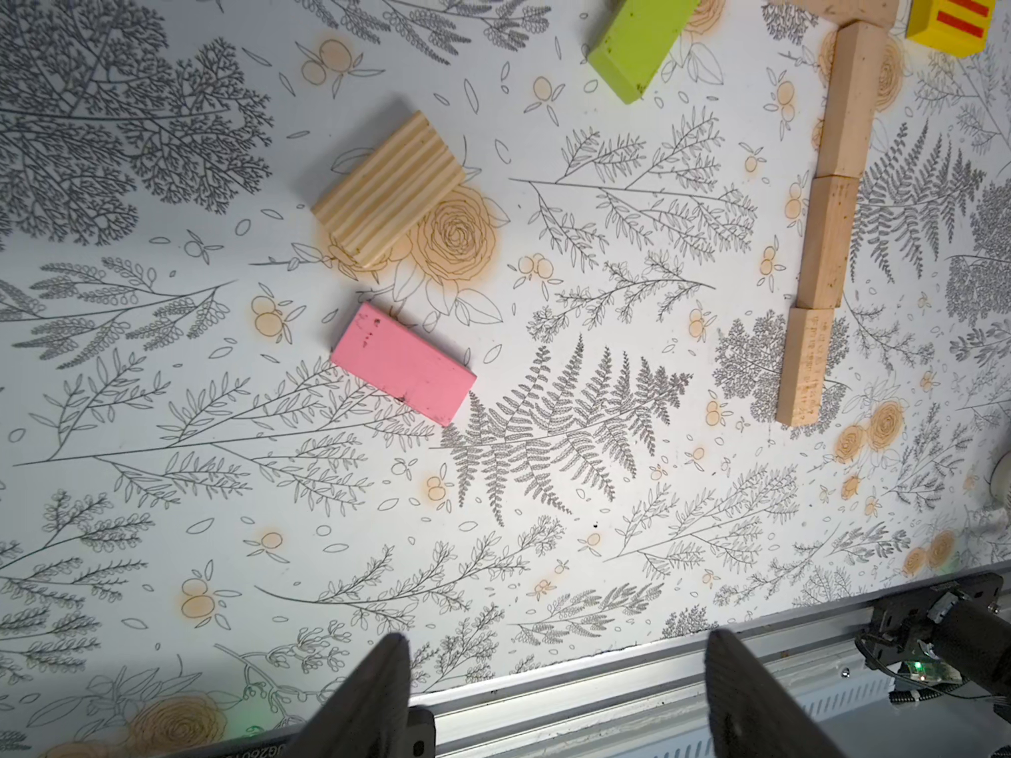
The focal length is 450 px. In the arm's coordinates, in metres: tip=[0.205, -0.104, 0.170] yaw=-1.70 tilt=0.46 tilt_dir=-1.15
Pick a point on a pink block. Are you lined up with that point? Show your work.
Pink block: at (402, 364)
Where the gripper would land: (435, 433)
Error right in the image ≈ -0.016 m
Error up in the image ≈ 0.037 m
Image right, in the arm's axes = (cos(yaw), sin(yaw)) = (cos(-1.70), sin(-1.70)) = (-0.129, -0.992)
Image up, in the arm's axes = (-sin(yaw), cos(yaw)) = (0.992, -0.129)
Move = error right × image right + error up × image up = -0.016 × (-0.129, -0.992) + 0.037 × (0.992, -0.129) = (0.039, 0.011) m
Target = tip + move = (0.205, -0.104) + (0.039, 0.011) = (0.244, -0.093) m
Length of the move = √(0.039² + 0.011²) = 0.041 m
Lined up (within 0.02 m)? 0.041 ≥ 0.02, so no
